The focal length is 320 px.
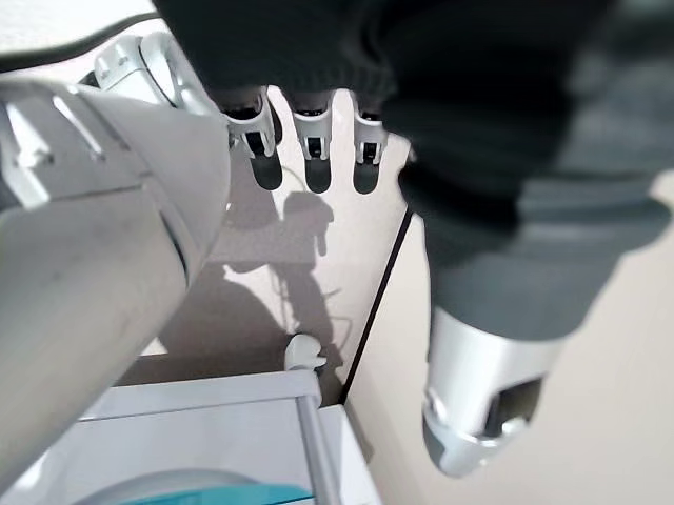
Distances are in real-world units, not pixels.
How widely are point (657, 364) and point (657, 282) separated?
87 mm

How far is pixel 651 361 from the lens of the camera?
0.348m

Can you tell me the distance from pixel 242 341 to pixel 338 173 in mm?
501

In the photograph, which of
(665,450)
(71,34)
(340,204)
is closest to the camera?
(665,450)

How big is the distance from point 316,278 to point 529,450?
0.548m

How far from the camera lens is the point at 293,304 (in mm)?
855

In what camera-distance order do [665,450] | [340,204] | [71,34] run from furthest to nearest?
[340,204], [71,34], [665,450]

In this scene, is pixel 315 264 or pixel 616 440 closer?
pixel 616 440

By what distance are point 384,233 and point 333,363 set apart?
41.9cm

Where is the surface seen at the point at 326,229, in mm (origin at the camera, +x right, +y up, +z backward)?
(-9, 117, -786)

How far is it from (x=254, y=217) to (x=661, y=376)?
69.6cm

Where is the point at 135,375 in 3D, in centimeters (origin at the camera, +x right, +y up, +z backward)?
(-50.6, -25.4, -84.9)

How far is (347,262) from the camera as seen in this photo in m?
0.835

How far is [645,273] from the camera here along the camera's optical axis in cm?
36.0

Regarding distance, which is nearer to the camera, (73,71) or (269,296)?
(73,71)

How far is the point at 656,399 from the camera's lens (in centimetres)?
34.1

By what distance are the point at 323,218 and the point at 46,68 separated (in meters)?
0.537

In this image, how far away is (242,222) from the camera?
2.410 ft

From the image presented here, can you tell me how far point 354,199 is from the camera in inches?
30.27

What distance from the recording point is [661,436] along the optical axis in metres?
0.334

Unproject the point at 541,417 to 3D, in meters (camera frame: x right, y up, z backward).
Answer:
(0.295, -0.195, -0.455)

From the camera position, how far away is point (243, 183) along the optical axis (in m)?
0.696

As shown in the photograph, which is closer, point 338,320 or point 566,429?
point 566,429
